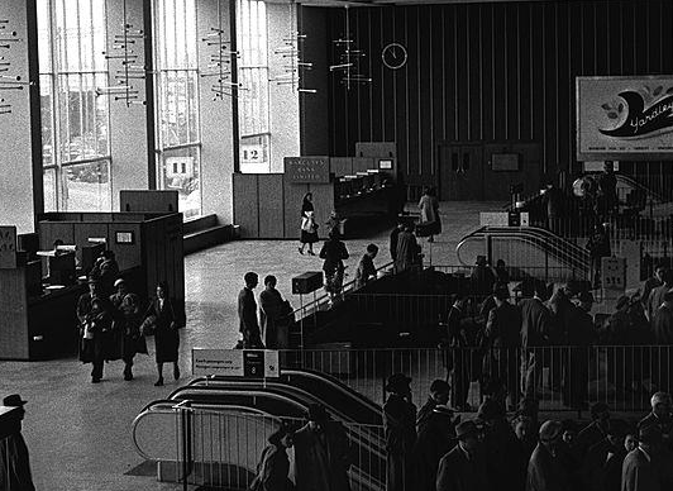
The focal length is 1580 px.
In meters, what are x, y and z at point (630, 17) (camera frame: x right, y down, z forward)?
(9.24, -7.18, 50.78)

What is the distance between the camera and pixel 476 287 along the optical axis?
2680 centimetres

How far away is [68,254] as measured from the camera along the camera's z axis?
94.8ft

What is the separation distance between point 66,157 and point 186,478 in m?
20.8

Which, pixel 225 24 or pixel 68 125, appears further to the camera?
pixel 225 24

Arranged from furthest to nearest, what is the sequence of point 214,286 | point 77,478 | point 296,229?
point 296,229 > point 214,286 > point 77,478

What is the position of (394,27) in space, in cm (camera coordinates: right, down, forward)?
(188, -717, 5255)

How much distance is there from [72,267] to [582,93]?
1000 inches

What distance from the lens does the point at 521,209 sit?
36331 millimetres

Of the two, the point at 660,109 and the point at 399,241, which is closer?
the point at 399,241

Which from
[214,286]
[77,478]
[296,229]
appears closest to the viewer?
[77,478]

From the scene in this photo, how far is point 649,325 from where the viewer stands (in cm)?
2128

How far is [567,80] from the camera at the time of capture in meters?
51.5

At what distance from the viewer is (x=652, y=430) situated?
539 inches

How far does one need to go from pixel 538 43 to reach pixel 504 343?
31.3m

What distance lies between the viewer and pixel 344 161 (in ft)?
157

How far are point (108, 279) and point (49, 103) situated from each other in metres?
11.2

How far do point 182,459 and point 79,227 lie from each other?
43.0 feet

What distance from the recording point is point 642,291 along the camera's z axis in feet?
76.0

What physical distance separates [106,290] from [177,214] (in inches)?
180

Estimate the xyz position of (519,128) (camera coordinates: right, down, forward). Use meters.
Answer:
(5.94, -3.80, 52.12)

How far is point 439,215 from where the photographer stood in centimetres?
4553
